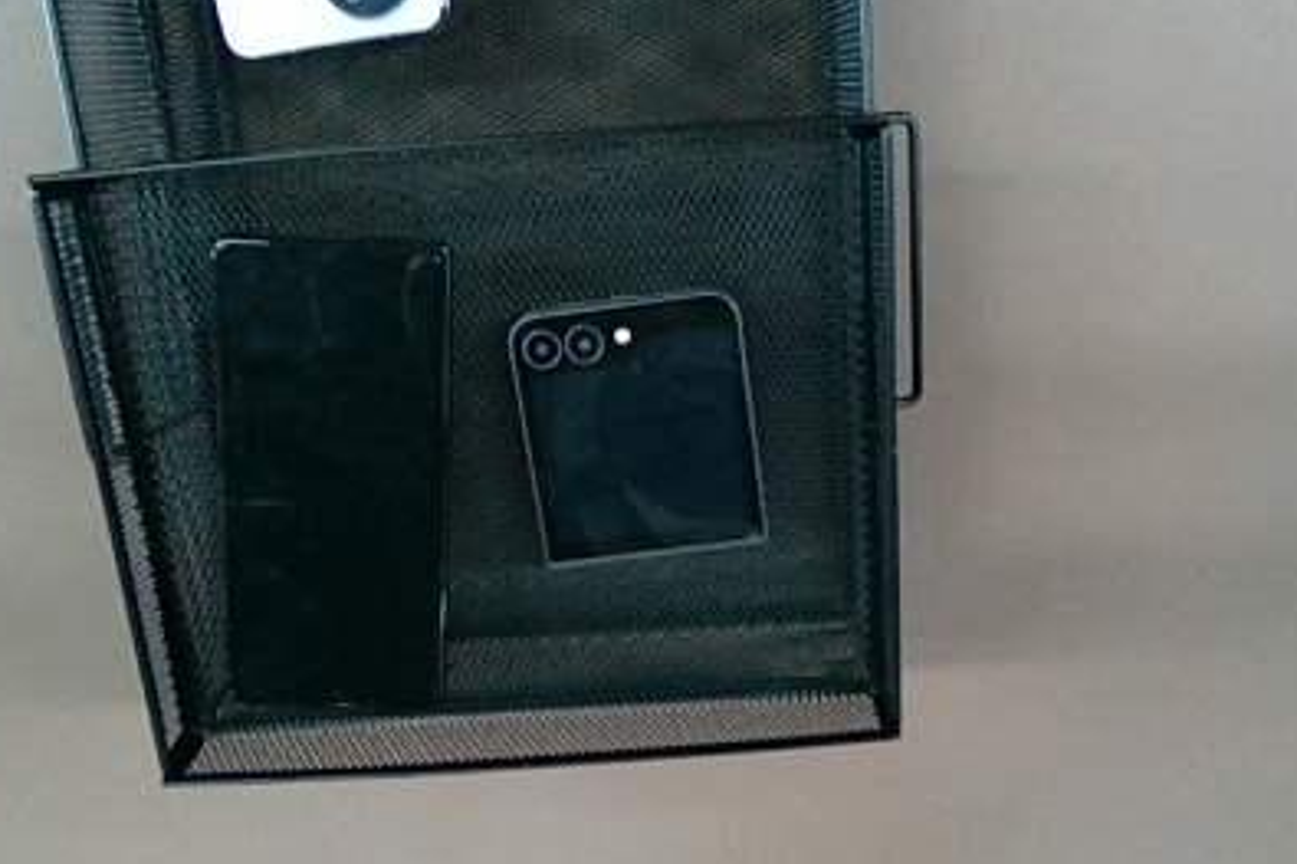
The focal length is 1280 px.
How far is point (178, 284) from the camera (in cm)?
42.0
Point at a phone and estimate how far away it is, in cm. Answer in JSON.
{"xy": [329, 323], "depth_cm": 40.6}
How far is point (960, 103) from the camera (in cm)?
50.7
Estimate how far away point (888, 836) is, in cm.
60.3
